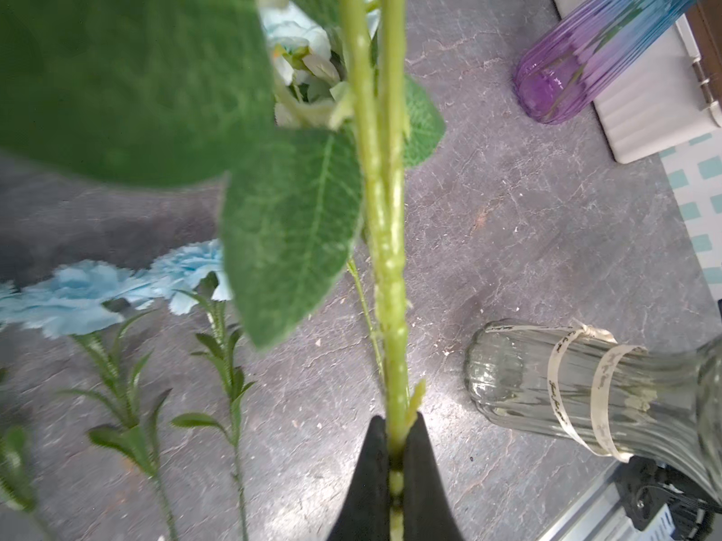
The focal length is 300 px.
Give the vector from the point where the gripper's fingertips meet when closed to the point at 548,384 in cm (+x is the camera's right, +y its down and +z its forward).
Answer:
(13.5, 3.5, 12.6)

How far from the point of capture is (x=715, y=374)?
0.131 meters

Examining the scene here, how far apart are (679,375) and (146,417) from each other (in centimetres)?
35.3

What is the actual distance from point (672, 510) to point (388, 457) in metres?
0.586

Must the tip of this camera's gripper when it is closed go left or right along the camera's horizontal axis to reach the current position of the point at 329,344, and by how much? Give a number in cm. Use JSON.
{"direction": "left", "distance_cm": 3.8}

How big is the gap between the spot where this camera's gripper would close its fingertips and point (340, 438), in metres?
0.212

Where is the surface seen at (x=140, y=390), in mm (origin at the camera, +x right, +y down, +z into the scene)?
(-164, 84, 251)

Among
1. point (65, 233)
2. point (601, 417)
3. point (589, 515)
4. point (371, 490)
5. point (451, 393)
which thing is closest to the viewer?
point (371, 490)

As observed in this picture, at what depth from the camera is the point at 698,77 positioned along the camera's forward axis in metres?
0.314

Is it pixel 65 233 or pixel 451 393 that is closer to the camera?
pixel 65 233

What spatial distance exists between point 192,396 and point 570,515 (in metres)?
0.426

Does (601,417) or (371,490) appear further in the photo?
(601,417)

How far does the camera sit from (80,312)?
207 millimetres

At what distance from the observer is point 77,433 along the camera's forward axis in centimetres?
23.9

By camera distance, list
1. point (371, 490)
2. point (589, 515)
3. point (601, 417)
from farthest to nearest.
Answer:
point (589, 515), point (601, 417), point (371, 490)

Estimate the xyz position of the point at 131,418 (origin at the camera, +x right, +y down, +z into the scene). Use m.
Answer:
(-0.163, 0.099, 0.241)

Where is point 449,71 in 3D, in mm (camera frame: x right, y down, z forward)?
(116, -240, 373)

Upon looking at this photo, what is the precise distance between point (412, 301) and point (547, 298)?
196 millimetres

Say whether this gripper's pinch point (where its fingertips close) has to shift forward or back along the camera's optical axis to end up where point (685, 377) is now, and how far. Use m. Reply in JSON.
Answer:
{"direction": "forward", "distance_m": 0.049}

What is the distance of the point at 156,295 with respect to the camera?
221 millimetres

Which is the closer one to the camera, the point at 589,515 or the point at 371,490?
the point at 371,490

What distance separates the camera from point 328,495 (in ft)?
0.903

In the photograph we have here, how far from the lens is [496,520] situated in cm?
31.3

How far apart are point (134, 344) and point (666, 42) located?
65.4cm

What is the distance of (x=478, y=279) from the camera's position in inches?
13.62

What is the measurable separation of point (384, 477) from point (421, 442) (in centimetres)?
1.3

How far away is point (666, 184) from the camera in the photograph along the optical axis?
47.9cm
